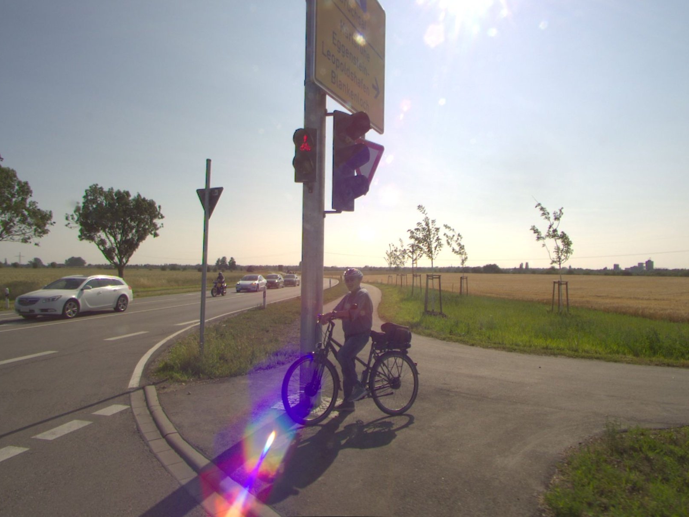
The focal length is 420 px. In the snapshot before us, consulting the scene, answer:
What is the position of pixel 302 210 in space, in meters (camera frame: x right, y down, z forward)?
(-0.50, -0.57, 5.13)

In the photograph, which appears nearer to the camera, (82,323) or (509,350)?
(509,350)

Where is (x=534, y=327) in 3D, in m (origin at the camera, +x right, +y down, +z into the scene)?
(6.94, 2.42, 15.60)

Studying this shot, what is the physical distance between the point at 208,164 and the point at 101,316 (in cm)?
1122

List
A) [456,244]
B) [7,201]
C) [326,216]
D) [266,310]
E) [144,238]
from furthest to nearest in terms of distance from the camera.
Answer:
[144,238] → [456,244] → [7,201] → [266,310] → [326,216]

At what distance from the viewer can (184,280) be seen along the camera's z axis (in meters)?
56.3

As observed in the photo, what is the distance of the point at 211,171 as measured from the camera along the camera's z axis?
23.5ft

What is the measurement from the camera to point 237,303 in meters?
22.4

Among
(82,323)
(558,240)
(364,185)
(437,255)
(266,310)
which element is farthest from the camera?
(558,240)

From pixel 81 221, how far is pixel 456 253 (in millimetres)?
33437

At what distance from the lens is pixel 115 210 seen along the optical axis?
37484 mm

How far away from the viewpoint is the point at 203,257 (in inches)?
270

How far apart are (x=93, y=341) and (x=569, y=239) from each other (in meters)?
21.2

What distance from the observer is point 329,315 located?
4.96m

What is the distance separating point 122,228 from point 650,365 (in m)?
40.2

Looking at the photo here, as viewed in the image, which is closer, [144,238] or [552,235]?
[552,235]

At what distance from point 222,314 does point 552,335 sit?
11407 millimetres

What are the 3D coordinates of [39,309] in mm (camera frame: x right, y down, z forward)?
(-10634, 1717, 14455)

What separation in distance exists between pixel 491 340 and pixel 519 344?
1012 mm

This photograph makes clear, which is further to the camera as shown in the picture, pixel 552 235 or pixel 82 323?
pixel 552 235

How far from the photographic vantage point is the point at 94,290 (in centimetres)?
1595

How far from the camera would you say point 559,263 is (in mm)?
22548

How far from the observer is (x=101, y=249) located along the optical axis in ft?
130
